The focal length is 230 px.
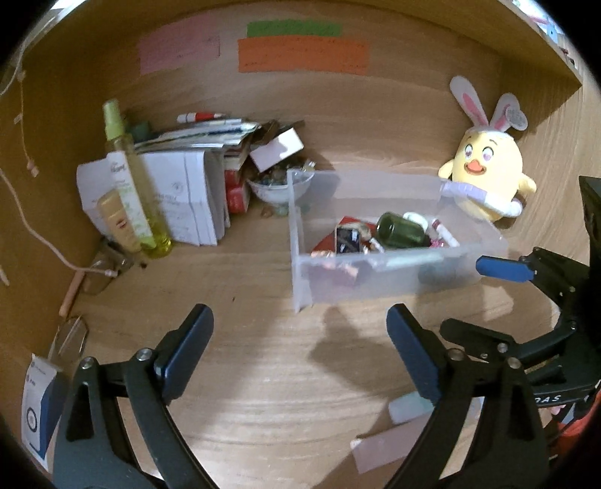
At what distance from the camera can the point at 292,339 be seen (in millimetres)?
205

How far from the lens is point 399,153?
0.39 meters

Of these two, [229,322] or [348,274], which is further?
[229,322]

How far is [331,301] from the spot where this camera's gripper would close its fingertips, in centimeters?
10.8

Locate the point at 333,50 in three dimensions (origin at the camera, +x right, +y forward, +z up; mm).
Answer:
(52, 267, 303)

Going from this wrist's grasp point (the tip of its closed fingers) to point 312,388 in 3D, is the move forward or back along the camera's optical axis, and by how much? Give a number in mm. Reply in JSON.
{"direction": "forward", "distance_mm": 38}

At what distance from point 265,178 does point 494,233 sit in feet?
1.06

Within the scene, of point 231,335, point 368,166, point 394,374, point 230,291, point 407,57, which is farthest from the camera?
point 368,166

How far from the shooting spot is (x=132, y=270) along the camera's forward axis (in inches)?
10.27

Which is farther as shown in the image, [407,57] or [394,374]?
[407,57]

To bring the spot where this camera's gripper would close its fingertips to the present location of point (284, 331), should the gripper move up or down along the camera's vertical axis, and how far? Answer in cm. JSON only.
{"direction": "down", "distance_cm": 5.1}

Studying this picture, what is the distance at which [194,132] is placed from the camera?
0.834 feet

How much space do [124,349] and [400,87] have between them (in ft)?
1.80

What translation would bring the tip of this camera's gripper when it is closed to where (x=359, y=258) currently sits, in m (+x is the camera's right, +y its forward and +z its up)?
(0.047, 0.050, 0.023)

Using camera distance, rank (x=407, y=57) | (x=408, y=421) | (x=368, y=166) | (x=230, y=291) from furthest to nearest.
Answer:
1. (x=368, y=166)
2. (x=407, y=57)
3. (x=230, y=291)
4. (x=408, y=421)

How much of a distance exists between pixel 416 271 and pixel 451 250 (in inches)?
1.65

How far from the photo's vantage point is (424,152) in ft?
1.28

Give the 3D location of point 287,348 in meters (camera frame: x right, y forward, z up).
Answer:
(-0.012, 0.198, -0.097)

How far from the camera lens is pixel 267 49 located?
0.858 feet

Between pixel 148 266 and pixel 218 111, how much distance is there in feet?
0.88

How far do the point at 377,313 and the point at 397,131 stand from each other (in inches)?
12.85

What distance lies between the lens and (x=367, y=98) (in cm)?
32.5

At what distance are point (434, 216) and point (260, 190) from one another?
29.4 cm

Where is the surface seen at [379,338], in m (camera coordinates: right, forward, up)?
(0.077, 0.203, -0.093)

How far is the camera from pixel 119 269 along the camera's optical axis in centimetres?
25.4

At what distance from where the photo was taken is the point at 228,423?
140mm

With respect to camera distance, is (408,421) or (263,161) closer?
(408,421)
